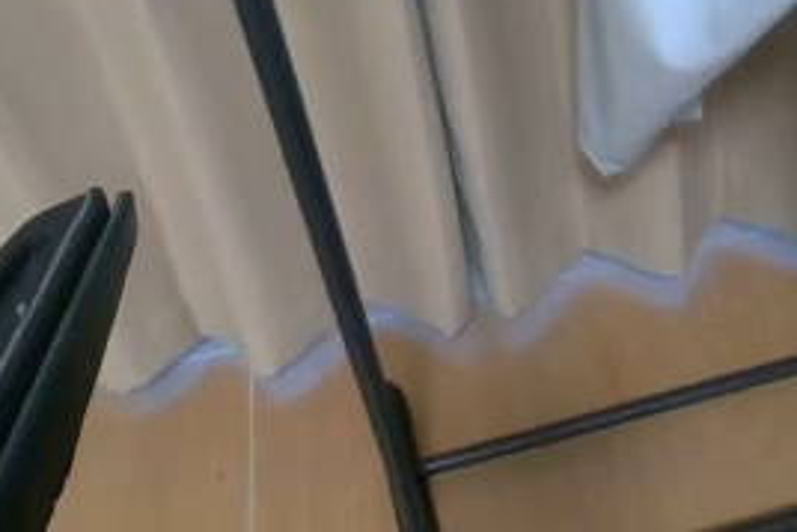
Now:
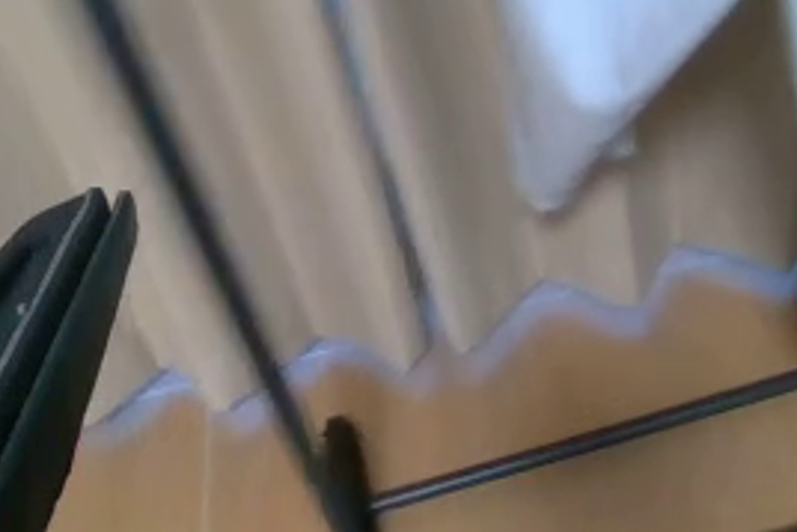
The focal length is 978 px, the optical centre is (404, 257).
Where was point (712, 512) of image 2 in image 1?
[761, 477]
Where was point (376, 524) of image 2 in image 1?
[428, 486]
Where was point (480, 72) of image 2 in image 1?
[545, 39]
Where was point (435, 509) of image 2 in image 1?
[487, 472]
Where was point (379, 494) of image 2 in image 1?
[429, 458]
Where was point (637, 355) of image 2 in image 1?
[681, 326]
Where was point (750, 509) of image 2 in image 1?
out of view
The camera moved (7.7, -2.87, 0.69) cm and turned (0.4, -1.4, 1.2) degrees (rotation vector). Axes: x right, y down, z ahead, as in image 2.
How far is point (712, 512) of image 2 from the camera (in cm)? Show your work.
Match in image 1: (761, 477)
Lens distortion: small
With the camera's turn undone = (761, 477) rotated by (-0.4, 1.4, -1.2) degrees = (794, 478)
Shift in x = 794 - 712 = 82 px
Pixels from centre = 794 - 404 = 390 px
Depth = (focal length × move right - pixels from centre × move ahead) / shift = (978 × 7.7 - 390 × 0.69) / 82 = (7530.6 - 269.1) / 82 = 7261.5 / 82 = 88.6 cm
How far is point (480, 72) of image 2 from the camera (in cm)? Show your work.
Match in image 1: (545, 39)
Lens distortion: small
With the camera's turn undone = (545, 39) rotated by (-0.4, 1.4, -1.2) degrees = (565, 42)
Shift in x = 565 - 480 = 85 px
Pixels from centre = 565 - 404 = 161 px
Depth = (focal length × move right - pixels from centre × move ahead) / shift = (978 × 7.7 - 161 × 0.69) / 85 = (7530.6 - 111.09) / 85 = 7419.51 / 85 = 87.3 cm
